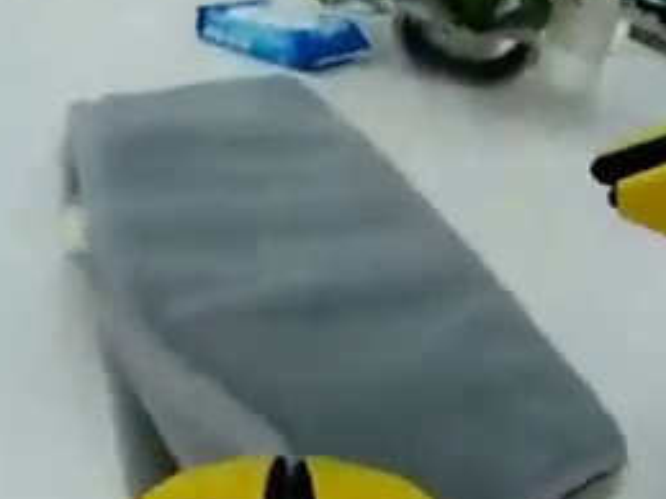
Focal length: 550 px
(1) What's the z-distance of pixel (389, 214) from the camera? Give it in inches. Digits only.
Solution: 12
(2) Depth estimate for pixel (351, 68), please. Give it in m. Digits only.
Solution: 0.55
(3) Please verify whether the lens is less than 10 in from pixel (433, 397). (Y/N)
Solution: Y
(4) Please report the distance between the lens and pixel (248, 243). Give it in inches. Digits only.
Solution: 10
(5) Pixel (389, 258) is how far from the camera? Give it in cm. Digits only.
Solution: 26
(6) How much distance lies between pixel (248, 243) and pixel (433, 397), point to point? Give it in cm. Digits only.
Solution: 11
